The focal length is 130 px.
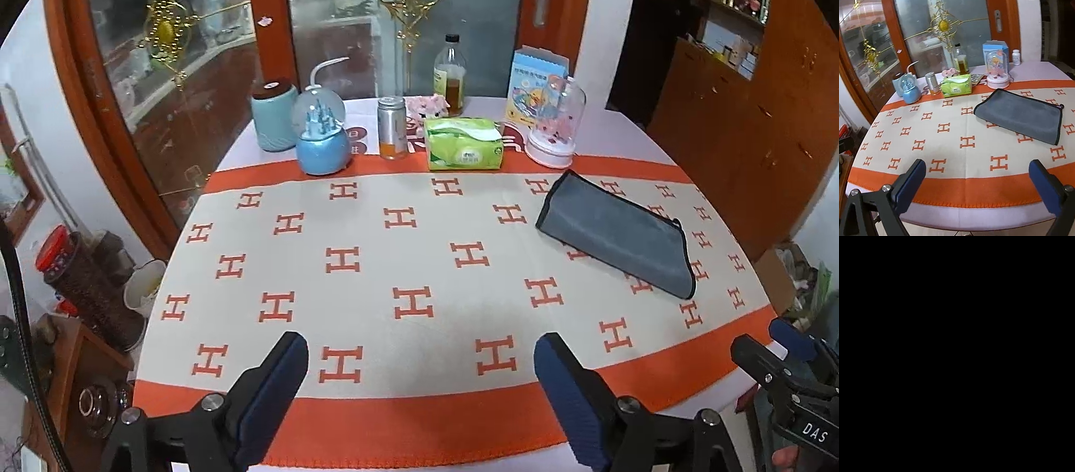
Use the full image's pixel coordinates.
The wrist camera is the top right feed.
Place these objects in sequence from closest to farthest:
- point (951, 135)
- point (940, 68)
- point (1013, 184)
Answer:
point (1013, 184), point (951, 135), point (940, 68)

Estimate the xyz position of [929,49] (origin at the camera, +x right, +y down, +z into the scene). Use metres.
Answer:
(-0.211, -0.492, 0.839)

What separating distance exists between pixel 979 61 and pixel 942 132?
66.1 centimetres

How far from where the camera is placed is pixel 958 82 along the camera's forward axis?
0.56m

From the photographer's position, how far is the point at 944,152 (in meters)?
0.39

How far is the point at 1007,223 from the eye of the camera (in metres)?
0.20

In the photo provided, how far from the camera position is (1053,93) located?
1.493ft

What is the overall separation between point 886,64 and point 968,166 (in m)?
1.07

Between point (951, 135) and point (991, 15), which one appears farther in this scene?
point (991, 15)

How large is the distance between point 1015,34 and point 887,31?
0.94m

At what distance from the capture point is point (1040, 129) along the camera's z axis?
32.9 centimetres

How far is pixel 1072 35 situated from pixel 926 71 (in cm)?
293.9

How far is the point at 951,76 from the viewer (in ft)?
2.25

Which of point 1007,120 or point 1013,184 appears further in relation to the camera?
point 1007,120

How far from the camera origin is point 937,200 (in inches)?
11.02

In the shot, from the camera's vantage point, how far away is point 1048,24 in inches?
73.48

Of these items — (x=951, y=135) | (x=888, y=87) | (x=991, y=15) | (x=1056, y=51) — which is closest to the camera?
(x=951, y=135)

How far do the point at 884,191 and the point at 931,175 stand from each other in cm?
29.1

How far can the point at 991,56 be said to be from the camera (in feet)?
1.78

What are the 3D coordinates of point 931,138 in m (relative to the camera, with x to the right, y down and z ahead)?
(-0.090, 0.070, 0.447)

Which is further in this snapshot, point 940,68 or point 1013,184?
point 940,68

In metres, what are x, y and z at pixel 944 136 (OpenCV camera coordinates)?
(-0.043, 0.061, 0.437)

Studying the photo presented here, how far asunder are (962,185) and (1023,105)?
1.151 feet
